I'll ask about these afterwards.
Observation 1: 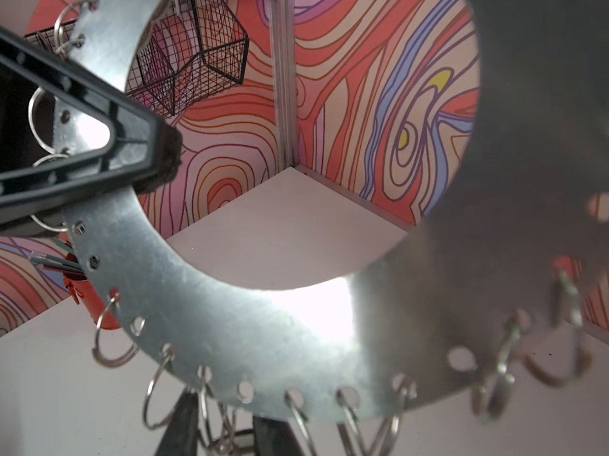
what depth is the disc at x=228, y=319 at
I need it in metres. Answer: around 0.08 m
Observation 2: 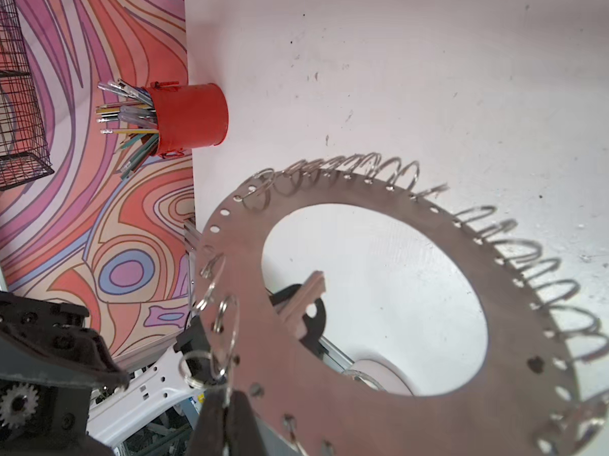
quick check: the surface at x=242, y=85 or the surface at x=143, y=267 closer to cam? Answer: the surface at x=242, y=85
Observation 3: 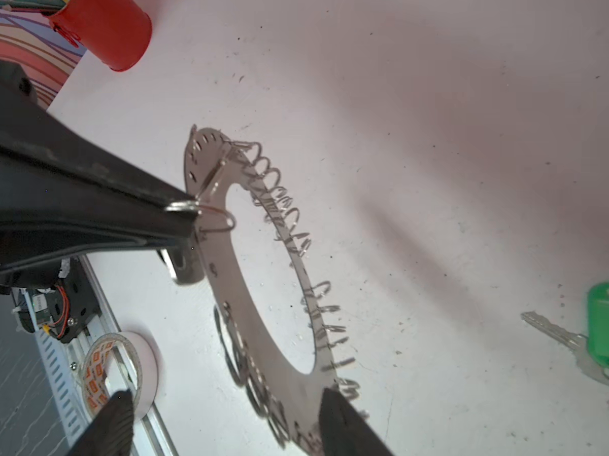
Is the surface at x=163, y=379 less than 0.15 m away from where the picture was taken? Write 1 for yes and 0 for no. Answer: 0
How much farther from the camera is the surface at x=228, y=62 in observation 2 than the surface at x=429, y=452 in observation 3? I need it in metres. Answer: 0.20 m
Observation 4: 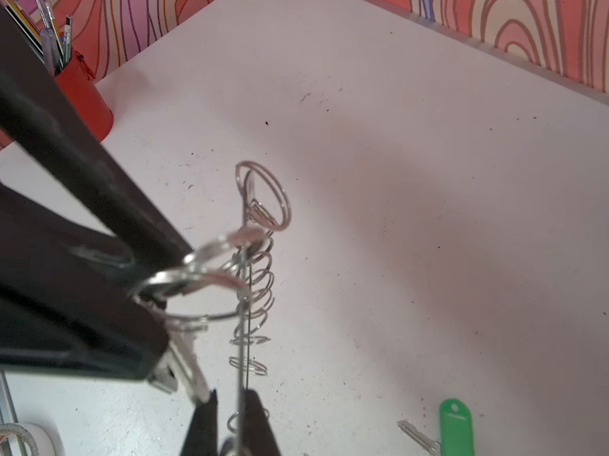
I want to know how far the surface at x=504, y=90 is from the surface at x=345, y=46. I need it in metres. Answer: around 0.21 m
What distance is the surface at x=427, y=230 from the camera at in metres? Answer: around 0.41 m
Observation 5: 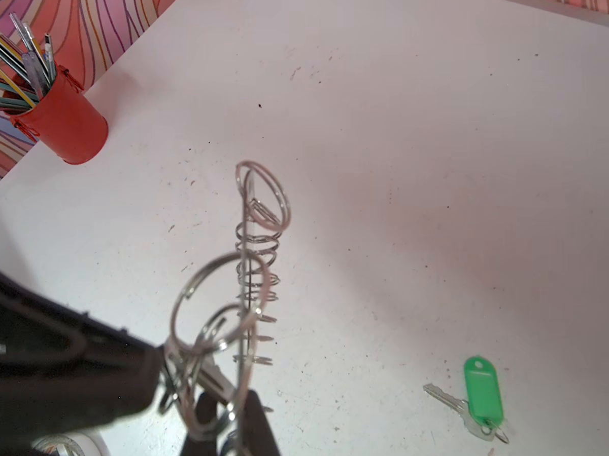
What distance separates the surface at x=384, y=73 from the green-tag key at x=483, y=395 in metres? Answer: around 0.35 m
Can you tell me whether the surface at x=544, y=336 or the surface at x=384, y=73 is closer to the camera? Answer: the surface at x=544, y=336
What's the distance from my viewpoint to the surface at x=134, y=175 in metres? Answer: around 0.45 m
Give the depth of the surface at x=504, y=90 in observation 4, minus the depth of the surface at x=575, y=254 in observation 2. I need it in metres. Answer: 0.23 m
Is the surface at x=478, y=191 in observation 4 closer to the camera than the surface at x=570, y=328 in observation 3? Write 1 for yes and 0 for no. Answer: 0
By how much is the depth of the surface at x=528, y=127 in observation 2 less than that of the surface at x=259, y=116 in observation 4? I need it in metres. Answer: 0.22 m
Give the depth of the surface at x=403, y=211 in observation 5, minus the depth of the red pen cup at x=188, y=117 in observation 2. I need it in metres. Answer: -0.06 m
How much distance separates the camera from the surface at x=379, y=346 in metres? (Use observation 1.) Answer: around 0.08 m
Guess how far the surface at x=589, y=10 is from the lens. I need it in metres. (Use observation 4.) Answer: around 0.47 m
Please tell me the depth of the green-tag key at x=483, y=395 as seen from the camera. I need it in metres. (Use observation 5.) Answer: around 0.33 m
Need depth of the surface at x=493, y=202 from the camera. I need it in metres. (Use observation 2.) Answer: around 0.29 m
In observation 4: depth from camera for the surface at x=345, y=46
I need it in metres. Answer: around 0.55 m
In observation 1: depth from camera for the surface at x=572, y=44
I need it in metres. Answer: around 0.08 m
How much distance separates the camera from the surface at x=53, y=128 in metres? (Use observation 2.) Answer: around 0.48 m
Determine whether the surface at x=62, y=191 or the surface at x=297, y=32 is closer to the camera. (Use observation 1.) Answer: the surface at x=62, y=191
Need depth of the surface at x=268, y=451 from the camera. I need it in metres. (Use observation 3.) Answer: around 0.30 m
